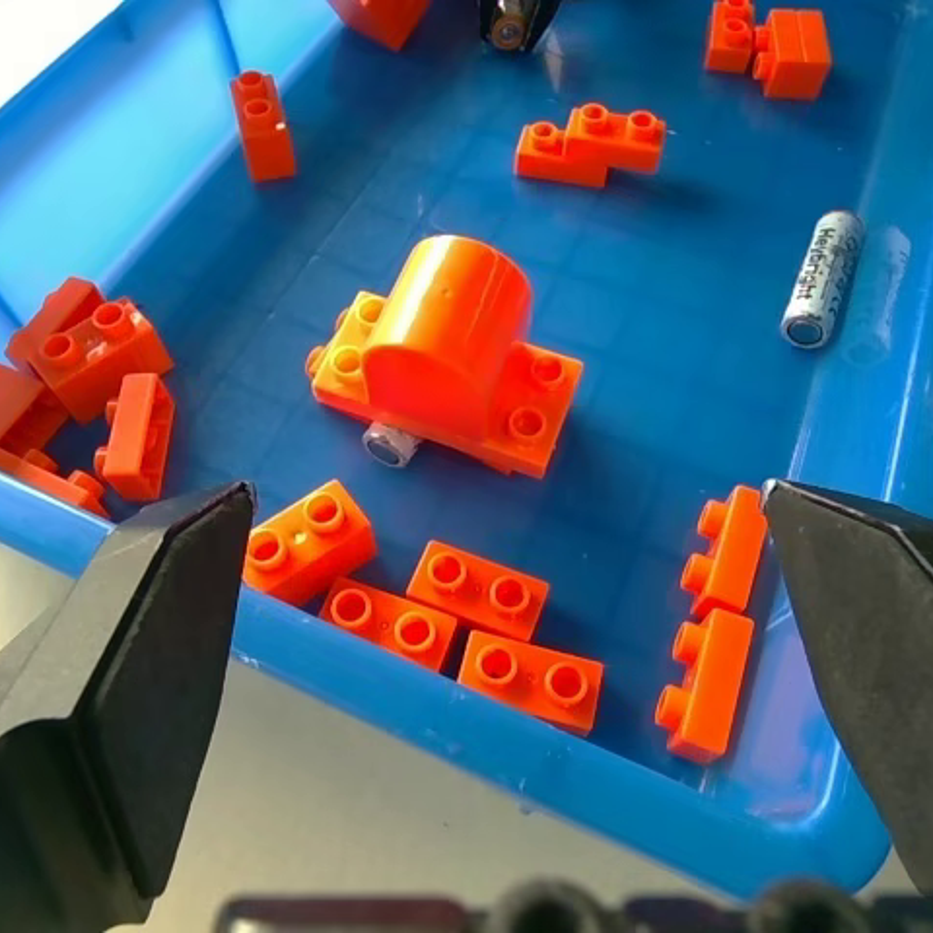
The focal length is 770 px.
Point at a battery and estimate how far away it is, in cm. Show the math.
Pixel: (823, 286)
Opposite edges: (799, 270), (848, 288)
Apparent span = sqrt((848 - 799)**2 + (288 - 270)**2) = 52 px
Actual span ~ 1.3 cm
Distance = focal length * actual span / apparent span = 770 * 1.3 / 52 = 19.2 cm
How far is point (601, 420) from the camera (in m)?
0.19
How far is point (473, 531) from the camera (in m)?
0.17
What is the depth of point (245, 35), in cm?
23.0
